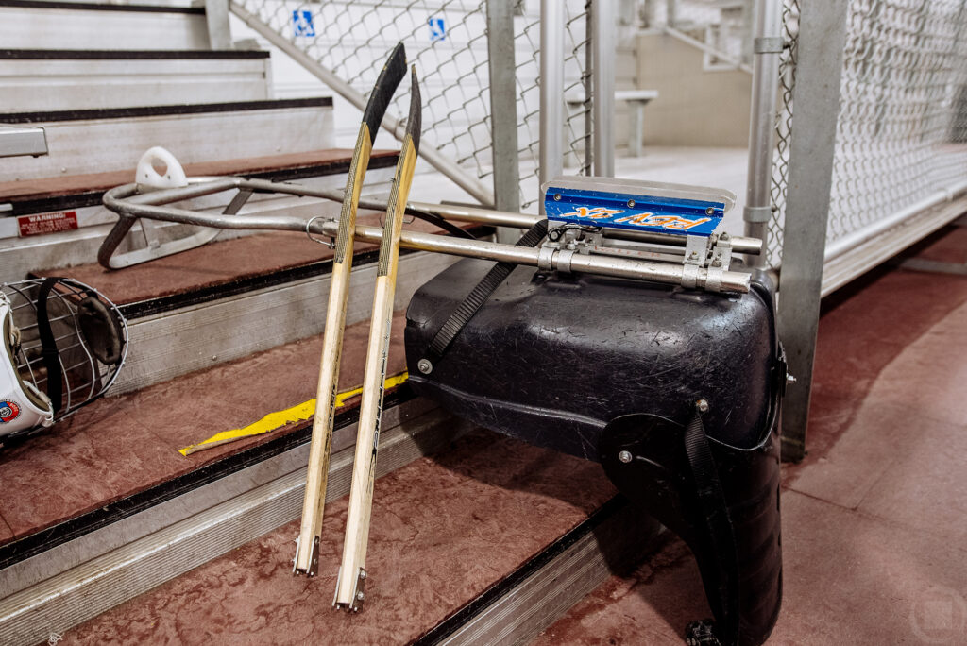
Which is farther away in this picture, the spot at pixel (56, 256) or the spot at pixel (740, 382)?
=> the spot at pixel (56, 256)
What is the distance between the camera and the blue sticker with cartoon at pixel (634, 212)?
=> 1.23 metres
Figure out the depth difference between the spot at pixel (501, 36) and the closer spot at pixel (65, 444)
=> 0.38 metres
how far away is the hockey stick at pixel (375, 369) from the blue sticker with cartoon at pixel (634, 212)
=> 0.43 metres
What's the z-distance of the hockey stick at pixel (375, 369) from the camera?
=> 1.13 metres
Kindly provide the distance between the spot at pixel (740, 382) and the spot at pixel (56, 256).
=> 1.22 metres
